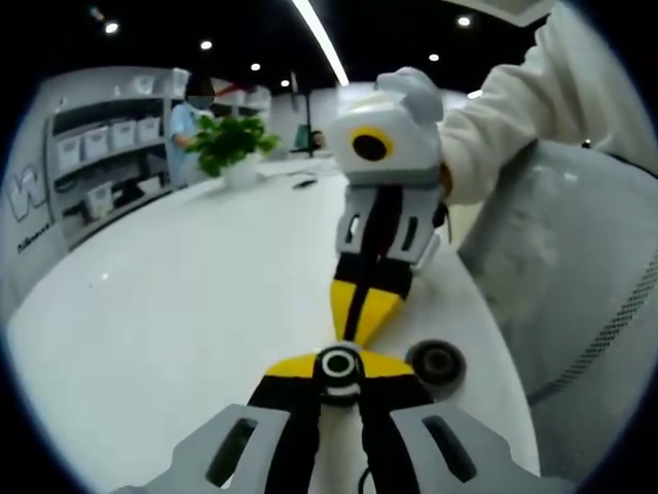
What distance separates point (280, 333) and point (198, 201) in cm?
67.1

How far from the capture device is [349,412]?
0.10 m

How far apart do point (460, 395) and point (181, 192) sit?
122.0 centimetres

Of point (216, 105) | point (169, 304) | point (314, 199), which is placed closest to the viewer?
point (169, 304)

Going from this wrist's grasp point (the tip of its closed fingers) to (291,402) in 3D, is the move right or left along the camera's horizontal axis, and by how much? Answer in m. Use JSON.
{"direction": "left", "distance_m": 0.018}

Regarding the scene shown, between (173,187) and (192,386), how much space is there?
8.192 ft

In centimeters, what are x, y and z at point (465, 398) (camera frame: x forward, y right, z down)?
(9.9, 8.5, 9.5)

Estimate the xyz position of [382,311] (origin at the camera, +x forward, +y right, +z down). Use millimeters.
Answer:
(133, 31, 37)

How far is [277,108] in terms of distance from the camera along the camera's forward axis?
4.08m

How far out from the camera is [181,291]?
8.13 inches

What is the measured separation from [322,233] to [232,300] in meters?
0.18

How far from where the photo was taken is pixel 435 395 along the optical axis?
0.10 meters

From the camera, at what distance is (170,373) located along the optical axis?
115 mm

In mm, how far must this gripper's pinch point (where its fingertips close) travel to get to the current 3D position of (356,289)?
48

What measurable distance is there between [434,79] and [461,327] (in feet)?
18.06

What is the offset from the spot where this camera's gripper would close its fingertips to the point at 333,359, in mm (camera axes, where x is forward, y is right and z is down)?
(7, -4, 7)

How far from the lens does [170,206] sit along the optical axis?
2.103 ft

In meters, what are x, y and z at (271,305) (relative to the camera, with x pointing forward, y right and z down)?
(0.193, -0.058, 0.049)

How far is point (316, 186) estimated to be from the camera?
2.129ft

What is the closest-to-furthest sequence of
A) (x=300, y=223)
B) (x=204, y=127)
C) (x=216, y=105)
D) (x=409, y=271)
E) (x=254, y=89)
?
(x=409, y=271) → (x=300, y=223) → (x=204, y=127) → (x=216, y=105) → (x=254, y=89)

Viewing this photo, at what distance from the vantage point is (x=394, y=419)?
0.05m

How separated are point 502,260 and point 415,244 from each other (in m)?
0.17

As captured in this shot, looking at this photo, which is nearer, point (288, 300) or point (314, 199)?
point (288, 300)

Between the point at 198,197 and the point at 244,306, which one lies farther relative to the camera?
the point at 198,197

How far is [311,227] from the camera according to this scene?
354mm

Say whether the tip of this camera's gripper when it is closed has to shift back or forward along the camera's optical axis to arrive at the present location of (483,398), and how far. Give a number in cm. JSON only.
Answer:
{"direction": "back", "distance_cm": 2.1}

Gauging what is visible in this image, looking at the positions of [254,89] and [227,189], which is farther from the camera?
[254,89]
